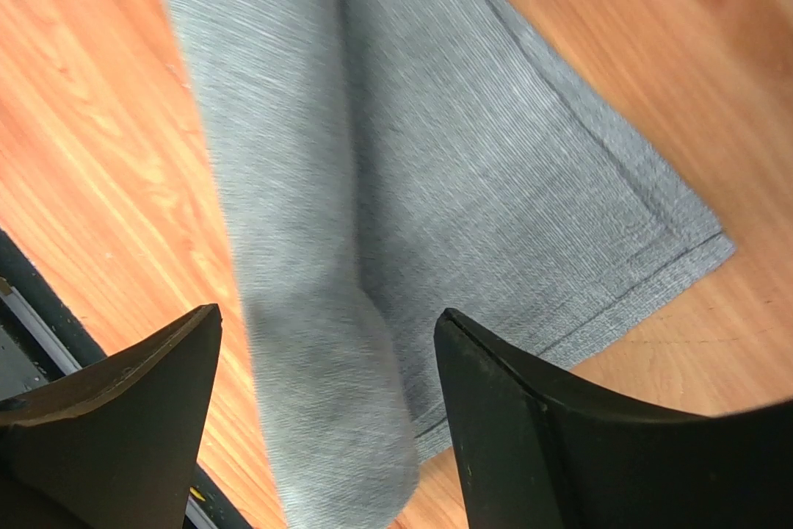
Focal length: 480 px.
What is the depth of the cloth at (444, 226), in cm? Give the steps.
Actual size ≈ 14.4 cm
Opposite edges: (236, 273), (676, 175)
Size in pixels = sqrt((676 - 236)^2 + (273 - 175)^2) = 451 px
Depth = focal length * actual size / size in pixels = 480 * 14.4 / 451 = 15.3 cm
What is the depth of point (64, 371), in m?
0.25
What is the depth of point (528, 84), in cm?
15.3
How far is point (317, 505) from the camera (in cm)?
15.6
